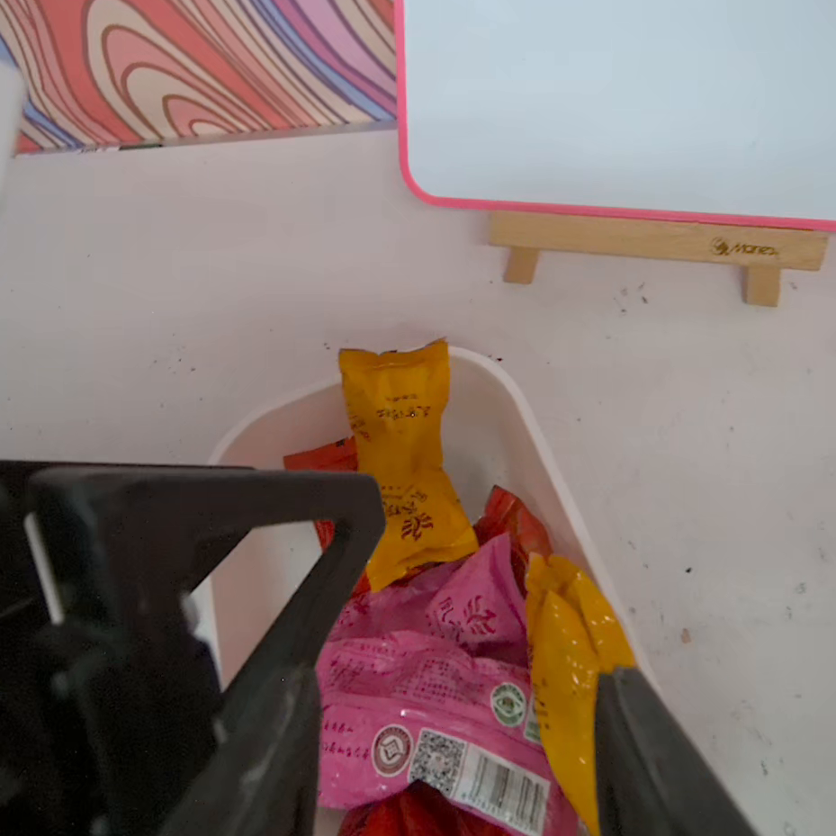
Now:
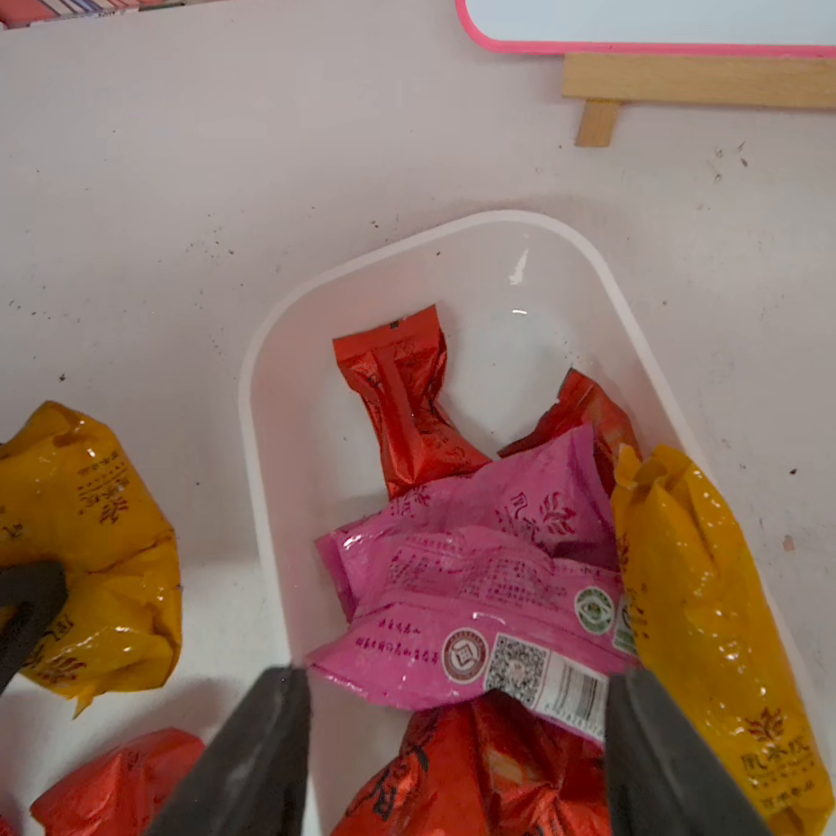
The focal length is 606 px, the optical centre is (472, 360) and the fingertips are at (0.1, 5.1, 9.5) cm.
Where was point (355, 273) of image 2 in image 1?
[311, 394]
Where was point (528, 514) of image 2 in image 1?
[454, 617]
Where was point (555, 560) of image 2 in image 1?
[476, 659]
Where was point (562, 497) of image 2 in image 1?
[484, 600]
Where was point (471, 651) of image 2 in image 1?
[397, 745]
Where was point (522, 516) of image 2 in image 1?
[448, 619]
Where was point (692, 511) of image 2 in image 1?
[580, 612]
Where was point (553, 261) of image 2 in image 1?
[478, 389]
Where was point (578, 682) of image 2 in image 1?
[492, 771]
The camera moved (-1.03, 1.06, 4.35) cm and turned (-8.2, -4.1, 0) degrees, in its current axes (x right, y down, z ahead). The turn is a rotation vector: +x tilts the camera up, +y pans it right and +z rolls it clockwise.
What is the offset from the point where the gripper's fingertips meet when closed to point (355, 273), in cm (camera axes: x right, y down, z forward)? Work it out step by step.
Match in image 1: (311, 394)
Lens distortion: small, but non-square pixels can throw off triangulation
Depth by eye: about 27.4 cm
Right of the camera: about -5.3 cm
Down from the camera: about -3.7 cm
Offset = (right, down, depth) - fingertips = (-5.3, -3.7, 27.4) - (0.1, 5.1, 9.5) = (-5.4, -8.8, 17.9) cm
Would the fingertips close on that exact spot? no
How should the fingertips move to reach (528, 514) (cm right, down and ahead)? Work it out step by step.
Match in image 1: (454, 617)
Lens distortion: small
Corrected for the turn = (454, 617) rotated by (8.2, 4.1, 0) degrees = (497, 520)
Shift in x = 497 - 528 = -31 px
Pixels from centre = 497 - 472 = 25 px
Depth = (focal length * move right - pixels from centre * move ahead) / shift = (606 * (-1.03) - 25 * 4.35) / (-31) = (-624.18 - 108.75) / (-31) = -732.93 / (-31) = 23.6 cm
Right of the camera: about 2.2 cm
Down from the camera: about 5.6 cm
Offset = (right, down, depth) - fingertips = (2.2, 5.6, 23.6) - (0.1, 5.1, 9.5) = (2.1, 0.5, 14.1) cm
Would the fingertips close on that exact spot? no
